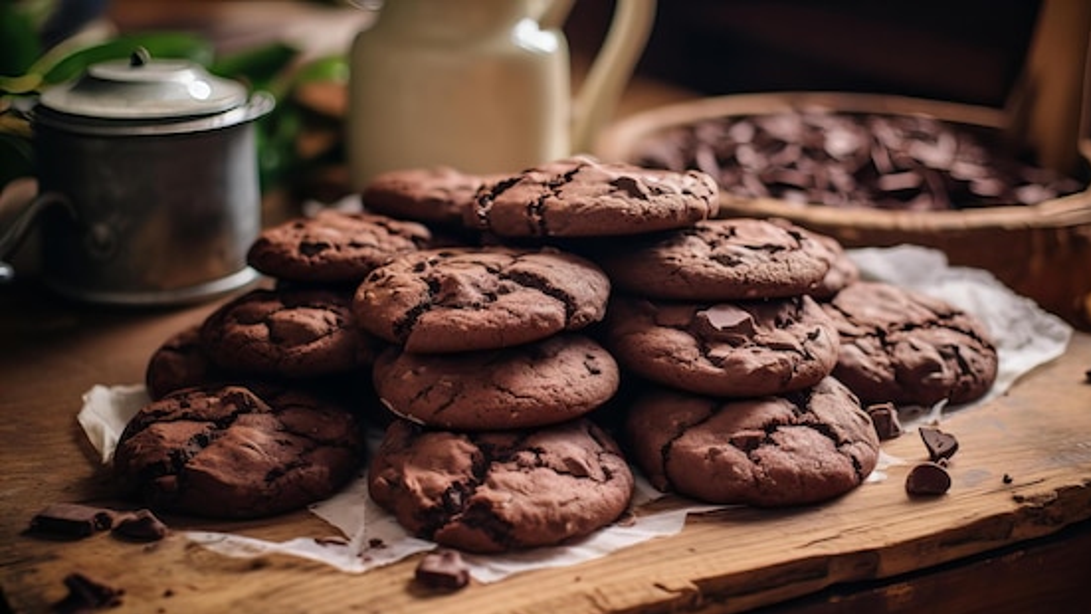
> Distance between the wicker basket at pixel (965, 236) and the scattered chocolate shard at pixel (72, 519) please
Approximately 37.3 centimeters.
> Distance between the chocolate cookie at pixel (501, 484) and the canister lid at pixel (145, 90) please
Approximately 24.5 centimeters.
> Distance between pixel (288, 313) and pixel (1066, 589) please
Approximately 28.1 centimeters.
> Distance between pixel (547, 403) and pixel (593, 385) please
Approximately 1.8 centimeters.
